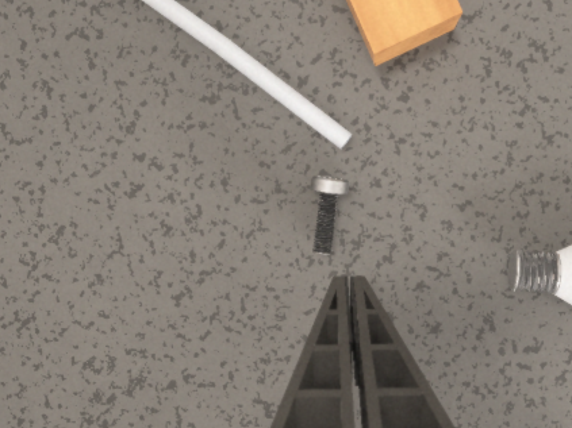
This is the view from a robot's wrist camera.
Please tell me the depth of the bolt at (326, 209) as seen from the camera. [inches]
Roughly 7.0 in.

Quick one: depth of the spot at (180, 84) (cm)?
Roughly 18.9 cm.

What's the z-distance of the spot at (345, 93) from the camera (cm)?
Roughly 18.1 cm.

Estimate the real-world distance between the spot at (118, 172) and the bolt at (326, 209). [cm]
Roughly 6.8 cm.

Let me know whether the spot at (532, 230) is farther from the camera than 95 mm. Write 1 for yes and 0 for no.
1

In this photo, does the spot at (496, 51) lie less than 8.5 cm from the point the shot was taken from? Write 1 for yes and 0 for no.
0

